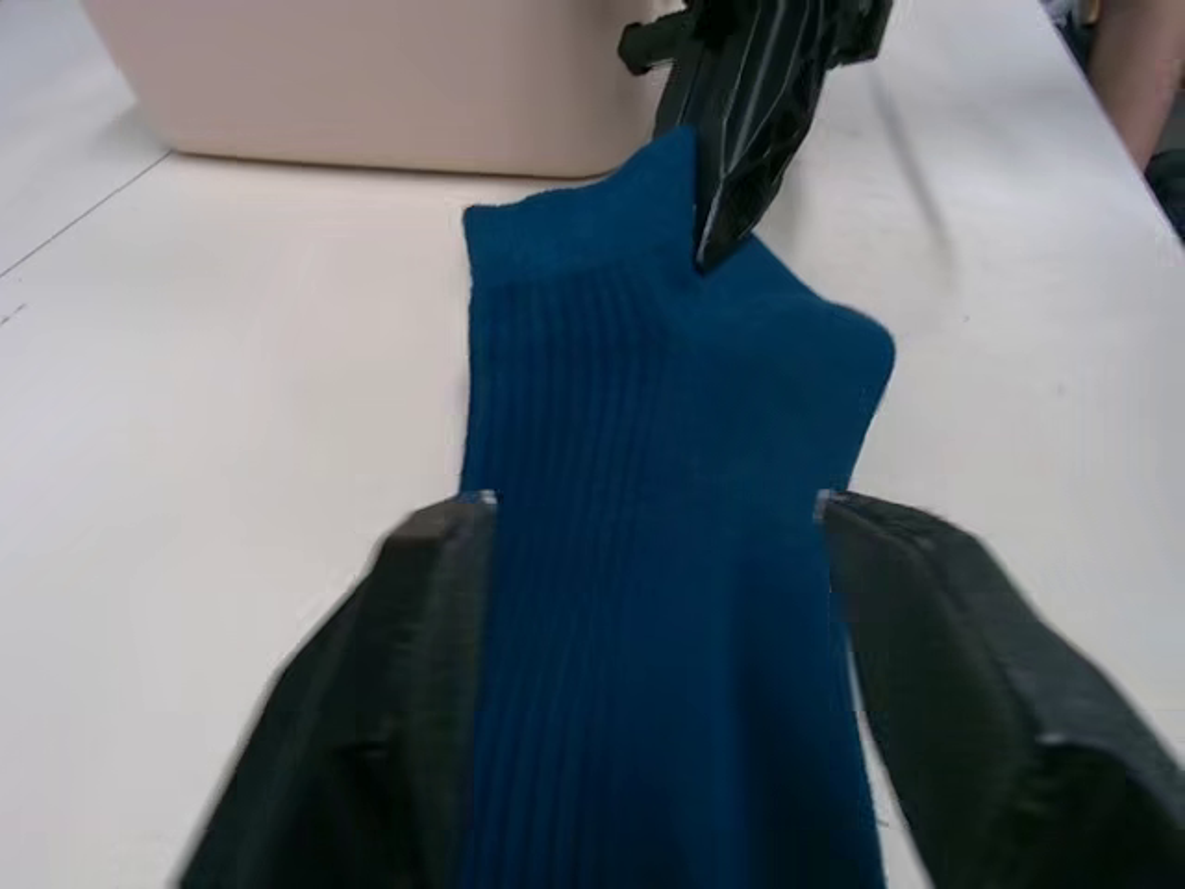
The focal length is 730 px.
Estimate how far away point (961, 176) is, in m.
0.274
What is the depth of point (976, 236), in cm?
24.4
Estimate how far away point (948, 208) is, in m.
0.259
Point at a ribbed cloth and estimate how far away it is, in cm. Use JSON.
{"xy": [663, 412], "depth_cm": 12.2}
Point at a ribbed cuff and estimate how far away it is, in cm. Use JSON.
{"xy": [569, 230], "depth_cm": 16.0}
